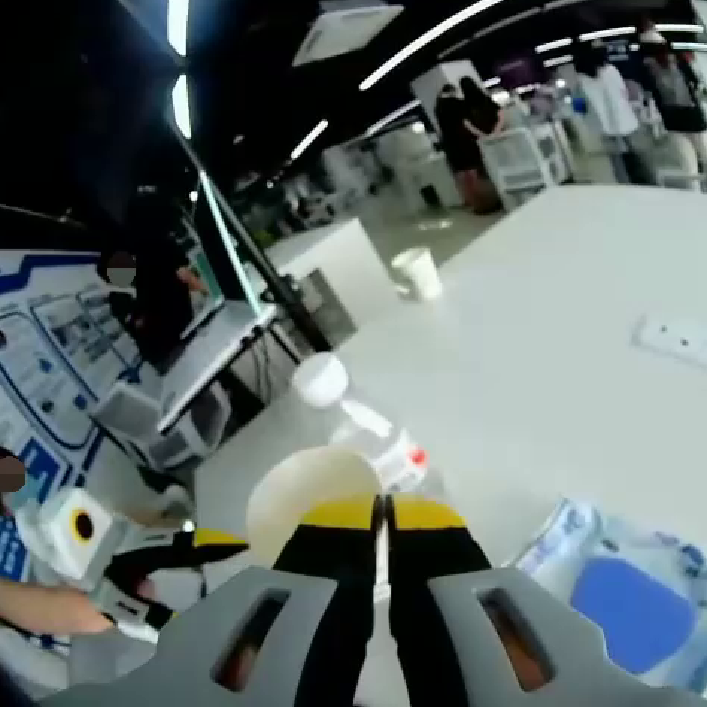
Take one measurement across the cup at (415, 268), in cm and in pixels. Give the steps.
Real size ~ 10.4 cm
Opposite edges: (406, 249), (430, 299)
Size in pixels = sqrt((430 - 406)**2 + (299 - 249)**2) = 55 px
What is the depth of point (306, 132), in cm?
370.0
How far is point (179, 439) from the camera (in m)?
1.25
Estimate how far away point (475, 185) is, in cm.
277.4
